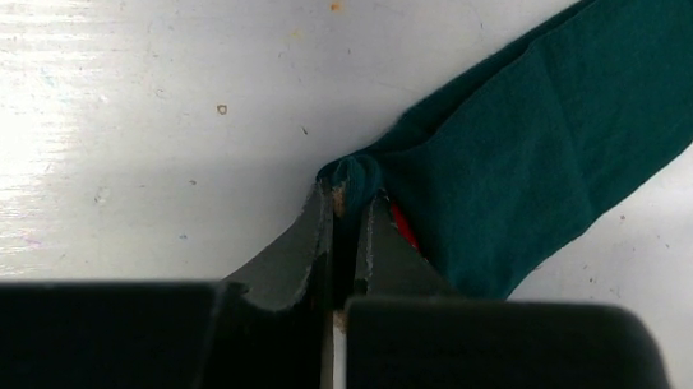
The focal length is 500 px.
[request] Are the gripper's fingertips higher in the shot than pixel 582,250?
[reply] Yes.
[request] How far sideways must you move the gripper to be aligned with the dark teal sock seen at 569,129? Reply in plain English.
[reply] Approximately 7.7 cm right.
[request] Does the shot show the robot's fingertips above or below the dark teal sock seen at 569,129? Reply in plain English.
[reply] In the shot, the robot's fingertips are below the dark teal sock seen at 569,129.
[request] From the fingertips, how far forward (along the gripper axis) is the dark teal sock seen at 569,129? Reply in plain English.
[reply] 3.9 cm forward.
